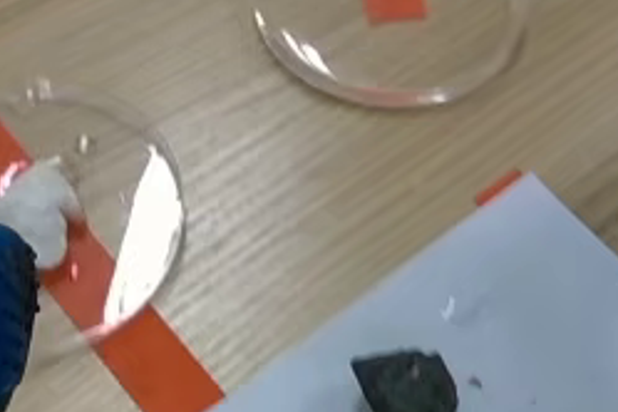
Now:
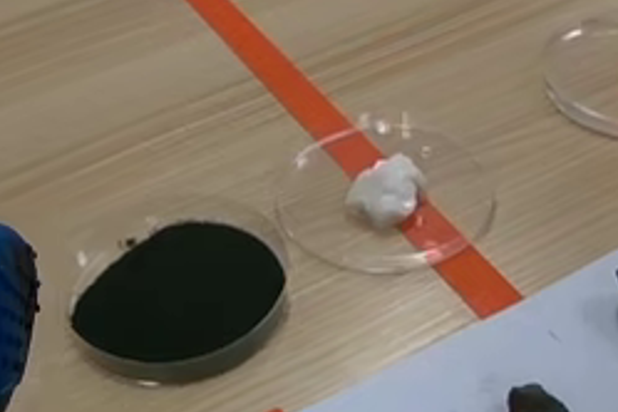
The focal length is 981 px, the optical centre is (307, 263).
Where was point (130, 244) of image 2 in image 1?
out of view
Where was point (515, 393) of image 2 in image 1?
out of view
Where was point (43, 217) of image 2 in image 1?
out of view
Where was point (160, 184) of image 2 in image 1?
out of view
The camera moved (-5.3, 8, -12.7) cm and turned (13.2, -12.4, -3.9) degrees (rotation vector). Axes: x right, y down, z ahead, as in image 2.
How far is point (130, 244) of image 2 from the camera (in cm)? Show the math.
Match in image 1: out of view, so can't triangulate
Estimated depth ≈ 40.3 cm
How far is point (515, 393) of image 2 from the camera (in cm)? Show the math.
Match in image 1: out of view, so can't triangulate
Estimated depth ≈ 32.1 cm
